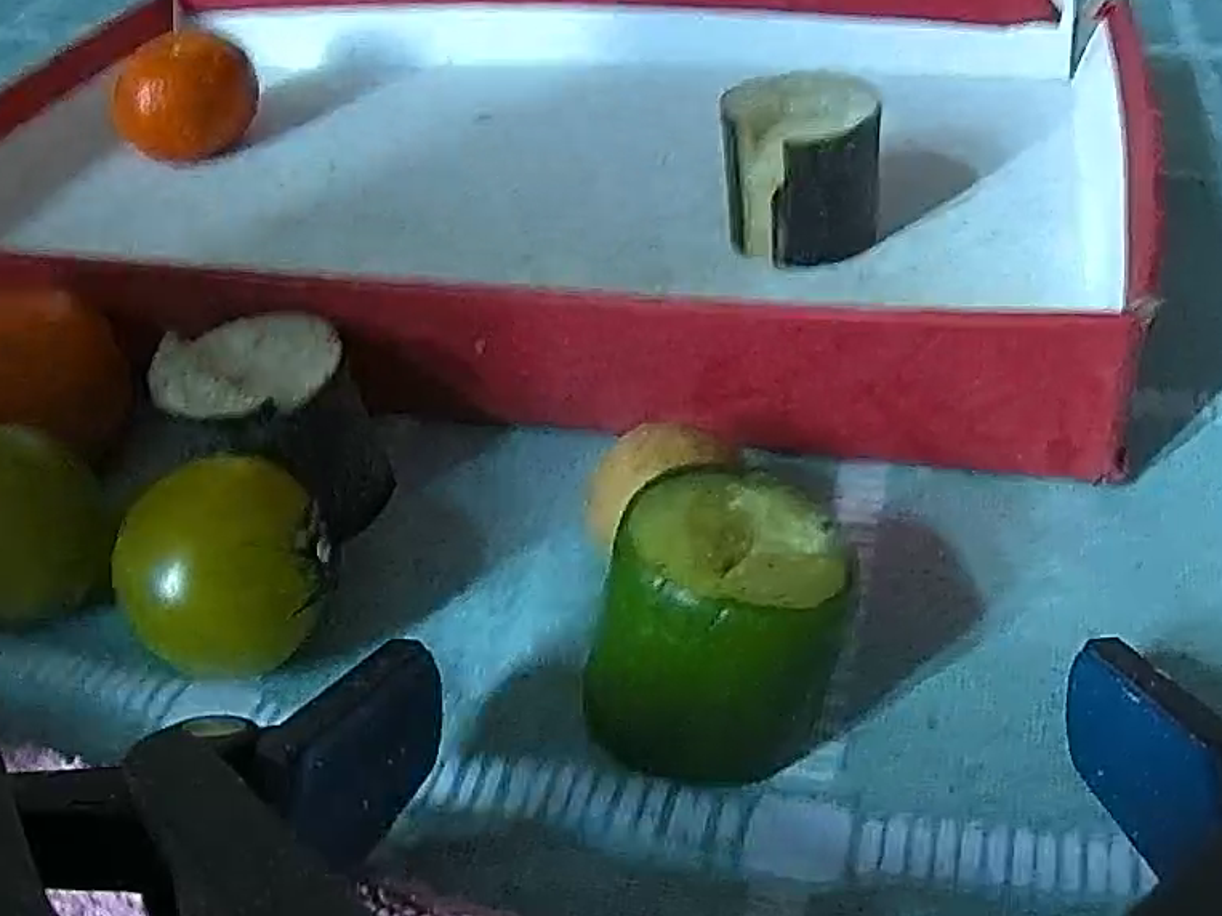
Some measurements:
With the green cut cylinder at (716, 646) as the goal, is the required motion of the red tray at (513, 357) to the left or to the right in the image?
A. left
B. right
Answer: B. right
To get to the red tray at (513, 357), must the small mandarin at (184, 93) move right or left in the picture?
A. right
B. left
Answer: A. right
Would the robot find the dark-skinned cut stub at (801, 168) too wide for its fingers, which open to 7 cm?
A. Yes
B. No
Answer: B. No
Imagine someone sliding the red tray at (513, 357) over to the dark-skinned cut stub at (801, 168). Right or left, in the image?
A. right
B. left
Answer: A. right
